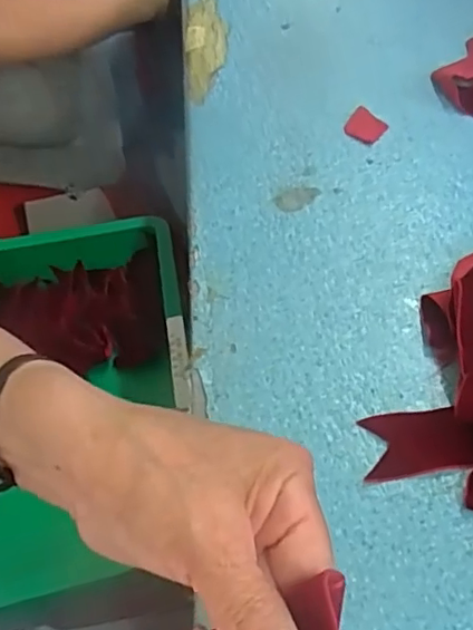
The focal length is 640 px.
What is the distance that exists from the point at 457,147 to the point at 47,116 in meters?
0.545

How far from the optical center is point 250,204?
487mm

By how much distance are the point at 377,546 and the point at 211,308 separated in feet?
0.606

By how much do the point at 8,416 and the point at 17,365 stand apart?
2.1cm

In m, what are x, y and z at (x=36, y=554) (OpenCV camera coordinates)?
(-0.142, 0.175, 0.505)

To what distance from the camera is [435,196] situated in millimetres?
474

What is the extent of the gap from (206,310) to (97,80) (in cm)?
49.7

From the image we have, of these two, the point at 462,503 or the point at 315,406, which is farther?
the point at 315,406

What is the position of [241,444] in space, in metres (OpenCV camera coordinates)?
(0.003, 0.047, 0.235)

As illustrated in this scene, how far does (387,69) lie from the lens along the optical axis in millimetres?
576

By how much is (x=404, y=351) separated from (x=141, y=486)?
0.225 meters

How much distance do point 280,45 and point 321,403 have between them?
0.398 metres

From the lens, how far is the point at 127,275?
0.745 m

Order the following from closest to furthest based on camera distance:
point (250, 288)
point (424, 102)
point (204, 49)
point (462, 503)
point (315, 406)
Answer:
point (462, 503), point (315, 406), point (250, 288), point (424, 102), point (204, 49)

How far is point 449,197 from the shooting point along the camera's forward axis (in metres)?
0.470

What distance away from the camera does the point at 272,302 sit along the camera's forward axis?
0.427 metres

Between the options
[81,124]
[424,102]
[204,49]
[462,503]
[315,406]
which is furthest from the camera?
[81,124]

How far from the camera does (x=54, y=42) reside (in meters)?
0.730

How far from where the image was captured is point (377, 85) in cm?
56.7

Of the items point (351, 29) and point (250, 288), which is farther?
point (351, 29)

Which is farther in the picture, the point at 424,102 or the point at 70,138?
the point at 70,138

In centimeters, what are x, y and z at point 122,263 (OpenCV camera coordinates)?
(-12.3, -5.8, 73.9)

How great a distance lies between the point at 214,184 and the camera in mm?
506
